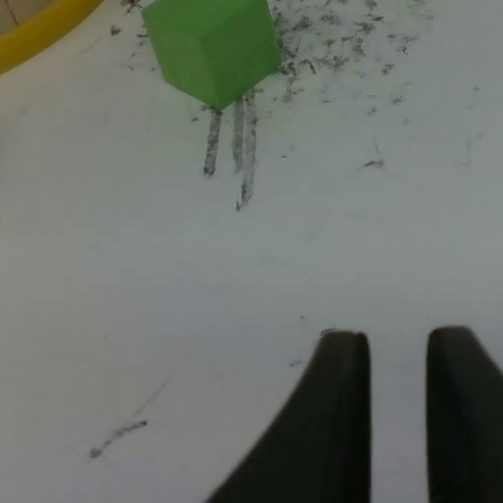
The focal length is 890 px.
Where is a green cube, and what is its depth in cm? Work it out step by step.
Location: (206, 21)
Edge pixels: (162, 71), (268, 5)
Apparent size = sqrt((268 - 162)**2 + (71 - 5)**2) = 125 px
True size ~ 4.9 cm
Distance = focal length * true size / apparent size = 890 * 4.9 / 125 = 34.9 cm
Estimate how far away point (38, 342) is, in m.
0.264
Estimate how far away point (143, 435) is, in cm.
23.7
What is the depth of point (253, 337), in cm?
25.6
